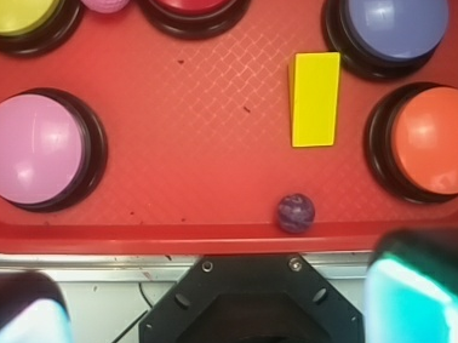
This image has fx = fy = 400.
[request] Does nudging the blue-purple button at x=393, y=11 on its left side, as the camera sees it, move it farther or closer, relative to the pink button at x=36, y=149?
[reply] Farther
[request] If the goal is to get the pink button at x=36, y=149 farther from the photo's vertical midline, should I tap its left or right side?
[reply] Right
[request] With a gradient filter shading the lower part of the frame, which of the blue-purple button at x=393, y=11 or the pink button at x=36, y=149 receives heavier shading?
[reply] The pink button
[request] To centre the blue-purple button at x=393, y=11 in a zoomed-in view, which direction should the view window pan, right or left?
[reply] Right
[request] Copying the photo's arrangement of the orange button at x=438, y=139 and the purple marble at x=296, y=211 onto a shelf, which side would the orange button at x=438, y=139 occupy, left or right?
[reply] Right
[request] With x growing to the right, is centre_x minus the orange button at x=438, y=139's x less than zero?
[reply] Yes
